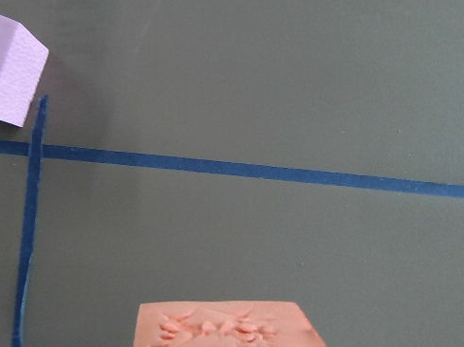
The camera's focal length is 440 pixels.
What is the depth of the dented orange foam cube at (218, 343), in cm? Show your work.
Actual span ~ 5.9 cm
Endpoints: (134, 343), (324, 343)
Apparent span = 324 - 134 = 190 px
Distance = focal length * actual span / apparent span = 440 * 5.9 / 190 = 13.7 cm
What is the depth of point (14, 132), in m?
0.323
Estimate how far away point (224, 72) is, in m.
0.331
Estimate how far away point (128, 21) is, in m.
0.330
